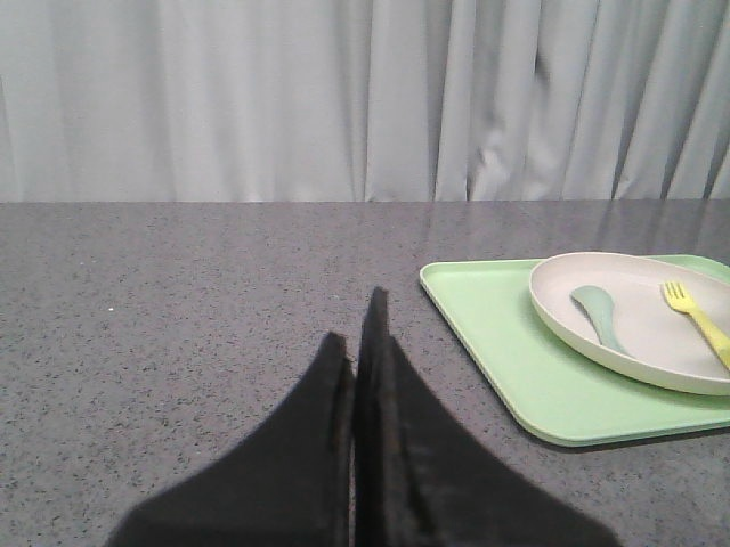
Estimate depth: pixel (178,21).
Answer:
0.662m
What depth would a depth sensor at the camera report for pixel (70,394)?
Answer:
0.386m
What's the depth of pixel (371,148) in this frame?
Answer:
0.781m
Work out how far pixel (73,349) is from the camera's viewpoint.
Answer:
0.434m
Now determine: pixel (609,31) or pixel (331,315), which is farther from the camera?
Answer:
pixel (609,31)
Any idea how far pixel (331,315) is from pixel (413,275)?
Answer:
0.127m
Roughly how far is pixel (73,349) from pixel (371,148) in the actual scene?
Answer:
0.470m
